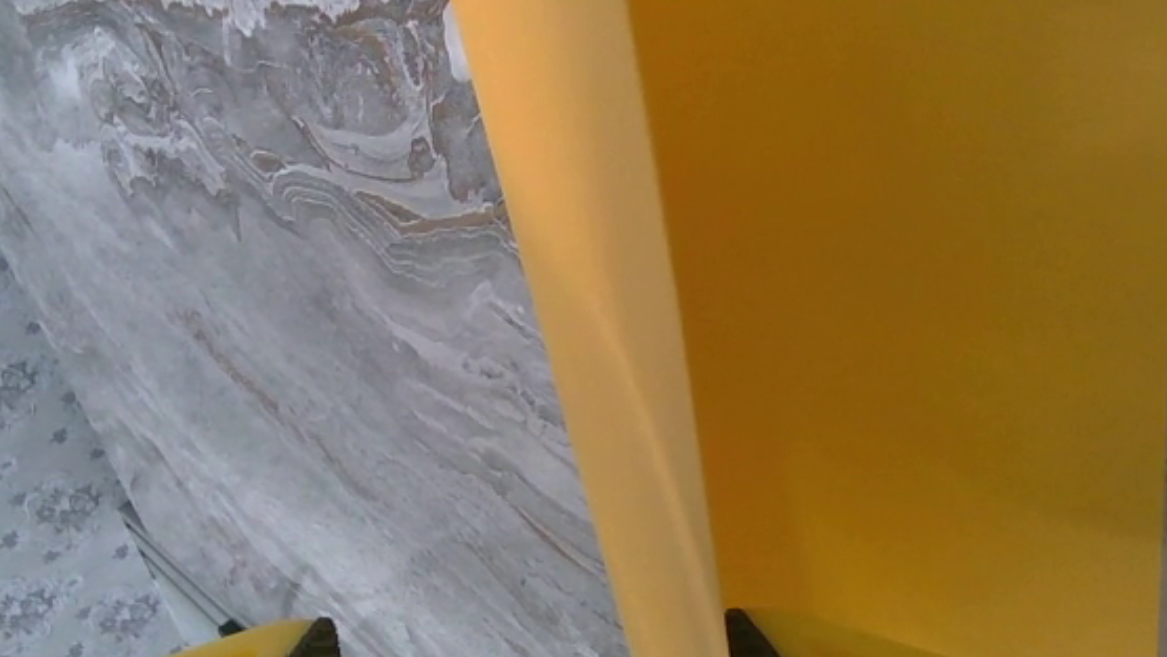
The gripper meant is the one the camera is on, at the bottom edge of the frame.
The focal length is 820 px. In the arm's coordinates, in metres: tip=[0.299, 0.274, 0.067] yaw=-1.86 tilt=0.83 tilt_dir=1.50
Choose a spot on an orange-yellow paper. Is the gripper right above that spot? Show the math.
Orange-yellow paper: pixel (834, 97)
Where the gripper would land: (785, 433)
Error right in the picture ≈ -0.003 m
Error up in the picture ≈ 0.051 m
Picture right, in the arm's axes = (cos(yaw), sin(yaw)) = (cos(-1.86), sin(-1.86)) = (-0.285, -0.958)
Picture up, in the arm's axes = (-sin(yaw), cos(yaw)) = (0.958, -0.285)
Move = error right * picture right + error up * picture up = -0.003 * (-0.285, -0.958) + 0.051 * (0.958, -0.285) = (0.050, -0.012) m
Target = tip + move = (0.299, 0.274) + (0.050, -0.012) = (0.349, 0.262) m
Distance to move = sqrt(0.050^2 + (-0.012)^2) = 0.051 m
Lined up (within 0.02 m)? 0.051 >= 0.02, so no
